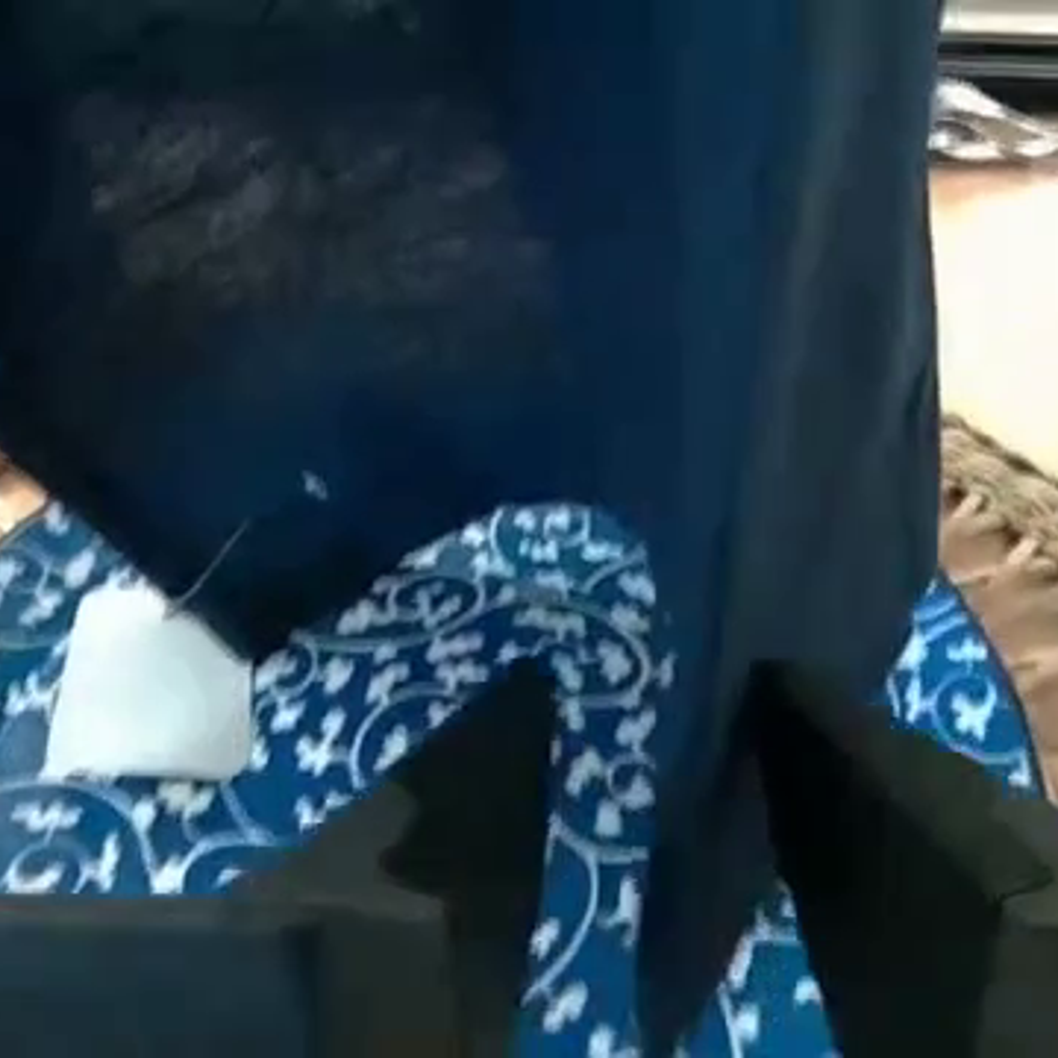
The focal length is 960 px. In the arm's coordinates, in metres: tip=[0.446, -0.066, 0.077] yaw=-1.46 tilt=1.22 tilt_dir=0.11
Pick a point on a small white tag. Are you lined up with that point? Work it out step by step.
Small white tag: pixel (151, 692)
Where the gripper would land if lowered vertically: (630, 968)
Gap right in the picture ~ -0.094 m
Gap up in the picture ~ 0.054 m
Picture right, in the arm's axes = (cos(yaw), sin(yaw)) = (cos(-1.46), sin(-1.46)) = (0.111, -0.994)
Picture up, in the arm's axes = (-sin(yaw), cos(yaw)) = (0.994, 0.111)
Move = gap right * picture right + gap up * picture up = -0.094 * (0.111, -0.994) + 0.054 * (0.994, 0.111) = (0.043, 0.099) m
New position = tip + move = (0.446, -0.066) + (0.043, 0.099) = (0.489, 0.033) m
Distance to move = sqrt(0.043**2 + 0.099**2) = 0.108 m
Lined up (within 0.02 m)? 0.108 >= 0.02, so no
